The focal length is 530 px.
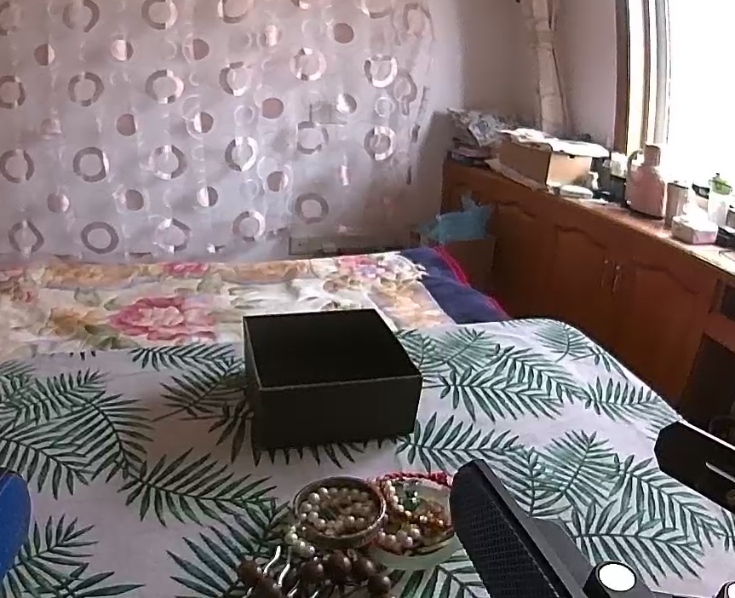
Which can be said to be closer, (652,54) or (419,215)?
(652,54)

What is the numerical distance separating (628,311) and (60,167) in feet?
7.134

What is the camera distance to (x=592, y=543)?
315mm

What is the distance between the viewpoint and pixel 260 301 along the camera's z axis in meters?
1.337

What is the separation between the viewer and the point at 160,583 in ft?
0.833

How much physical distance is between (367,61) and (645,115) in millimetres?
1226

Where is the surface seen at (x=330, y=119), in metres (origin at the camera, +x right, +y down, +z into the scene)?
(-0.138, -0.776, 2.187)

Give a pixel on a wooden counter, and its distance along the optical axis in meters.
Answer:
(668, 254), 1.347 meters

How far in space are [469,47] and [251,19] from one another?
1048 mm

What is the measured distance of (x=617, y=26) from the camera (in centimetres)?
178.7

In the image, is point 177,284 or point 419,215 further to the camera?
point 419,215

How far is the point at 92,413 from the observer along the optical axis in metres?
0.393

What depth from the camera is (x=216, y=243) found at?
2209mm

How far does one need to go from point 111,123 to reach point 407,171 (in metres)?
1.322

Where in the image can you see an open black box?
[332, 377]

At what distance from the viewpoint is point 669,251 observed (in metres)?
1.339

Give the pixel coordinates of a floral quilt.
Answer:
(157, 305)

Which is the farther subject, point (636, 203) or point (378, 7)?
point (378, 7)

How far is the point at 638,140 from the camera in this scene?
1.920 meters

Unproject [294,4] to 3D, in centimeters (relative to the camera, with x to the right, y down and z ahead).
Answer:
(-24.4, -124.4, 195.5)
